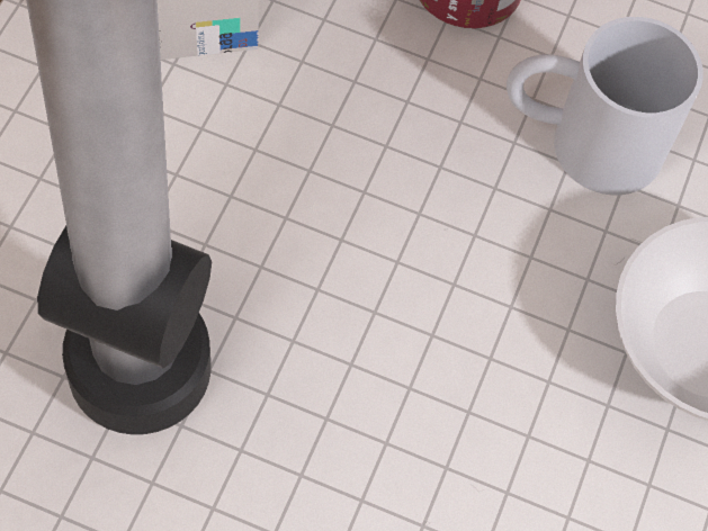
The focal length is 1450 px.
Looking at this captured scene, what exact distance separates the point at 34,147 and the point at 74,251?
22.5 centimetres

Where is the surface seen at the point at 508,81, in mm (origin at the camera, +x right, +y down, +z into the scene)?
(89, -106, 830)

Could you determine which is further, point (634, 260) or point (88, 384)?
point (634, 260)

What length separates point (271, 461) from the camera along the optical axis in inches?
30.18

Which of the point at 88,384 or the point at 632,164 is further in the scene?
the point at 632,164

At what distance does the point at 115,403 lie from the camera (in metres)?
0.739

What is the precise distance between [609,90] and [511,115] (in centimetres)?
6.1

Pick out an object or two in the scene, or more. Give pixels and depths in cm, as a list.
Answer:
- mug (633, 80): 85.9 cm

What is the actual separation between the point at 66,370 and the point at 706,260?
0.361 meters

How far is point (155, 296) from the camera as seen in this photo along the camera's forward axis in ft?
2.175

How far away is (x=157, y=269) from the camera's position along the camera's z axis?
64.9cm

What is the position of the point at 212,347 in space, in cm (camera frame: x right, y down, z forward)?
(-7.8, 4.5, 79.4)

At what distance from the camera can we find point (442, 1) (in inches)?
34.73

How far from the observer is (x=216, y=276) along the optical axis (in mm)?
814

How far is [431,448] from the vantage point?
776mm

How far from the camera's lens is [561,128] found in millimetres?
850

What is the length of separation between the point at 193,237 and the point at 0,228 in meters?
0.108

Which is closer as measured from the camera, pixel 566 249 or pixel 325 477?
pixel 325 477
